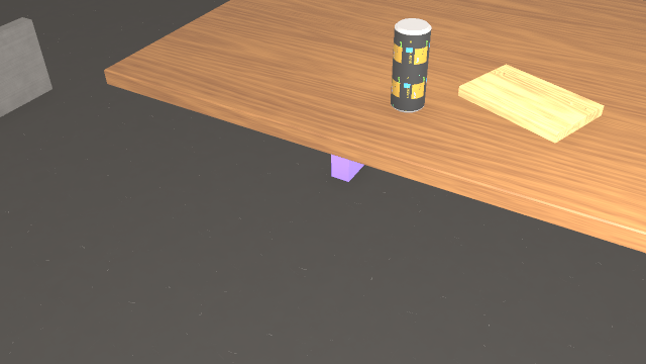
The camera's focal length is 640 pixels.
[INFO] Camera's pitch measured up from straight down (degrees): 53 deg
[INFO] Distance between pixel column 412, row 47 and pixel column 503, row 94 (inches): 7 inches
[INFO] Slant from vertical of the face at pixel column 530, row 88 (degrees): 90 deg
